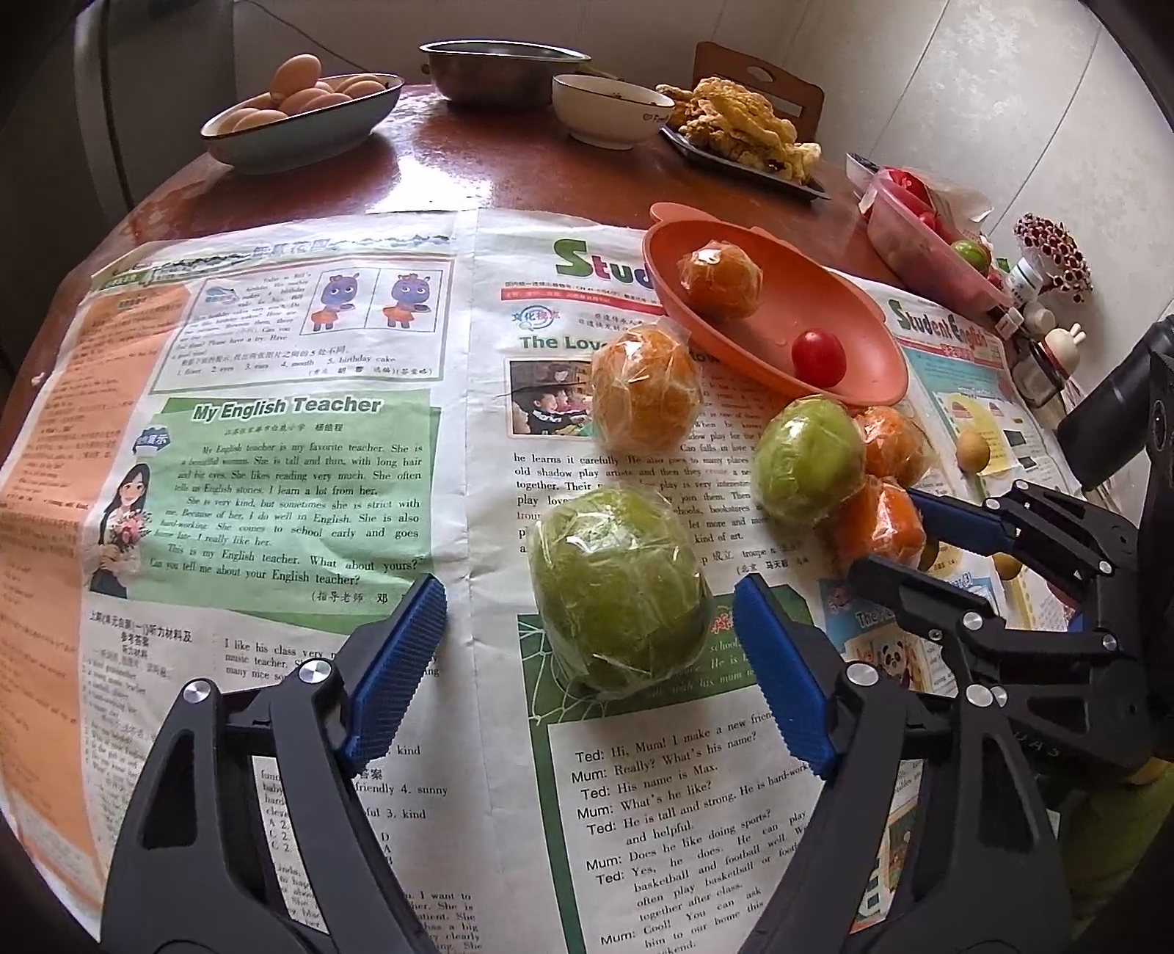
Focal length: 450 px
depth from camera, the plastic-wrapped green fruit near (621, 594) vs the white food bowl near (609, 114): closer
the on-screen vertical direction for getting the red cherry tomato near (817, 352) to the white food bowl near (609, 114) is up
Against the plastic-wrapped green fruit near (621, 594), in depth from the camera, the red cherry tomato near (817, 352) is farther.
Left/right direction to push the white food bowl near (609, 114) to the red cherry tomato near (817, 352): right.
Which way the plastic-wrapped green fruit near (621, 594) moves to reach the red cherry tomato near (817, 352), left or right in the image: right.
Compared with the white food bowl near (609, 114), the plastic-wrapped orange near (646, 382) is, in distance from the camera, closer.
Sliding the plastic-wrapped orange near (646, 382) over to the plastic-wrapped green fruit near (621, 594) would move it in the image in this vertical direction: down.
